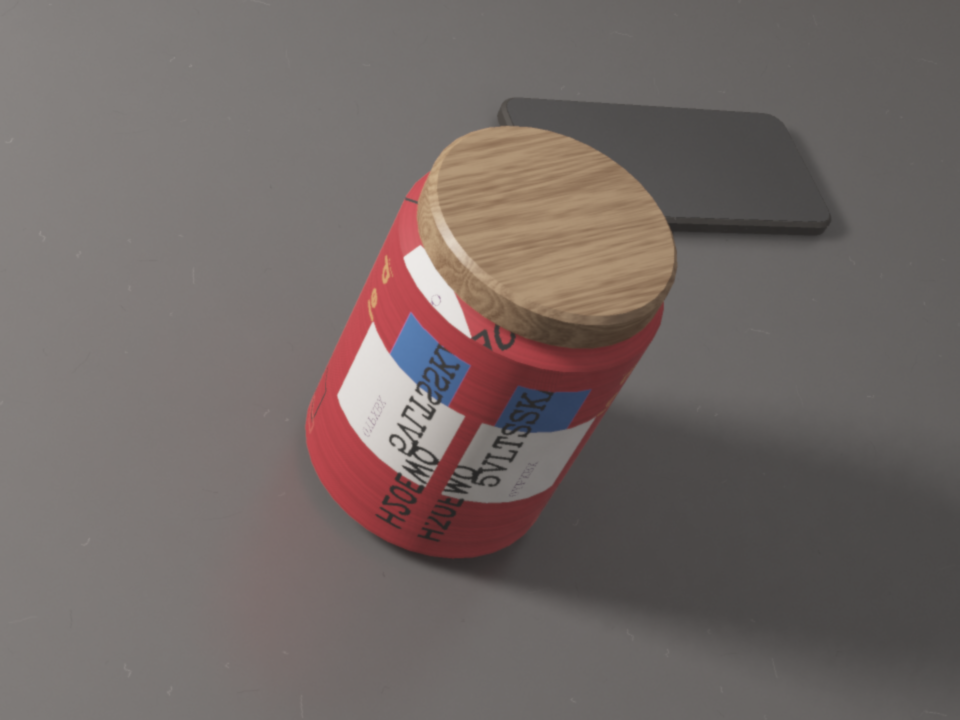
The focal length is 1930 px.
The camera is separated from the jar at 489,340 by 57.7 centimetres.
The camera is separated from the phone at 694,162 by 83.6 centimetres.
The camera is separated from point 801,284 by 82.2 centimetres.
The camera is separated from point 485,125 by 81.5 centimetres.
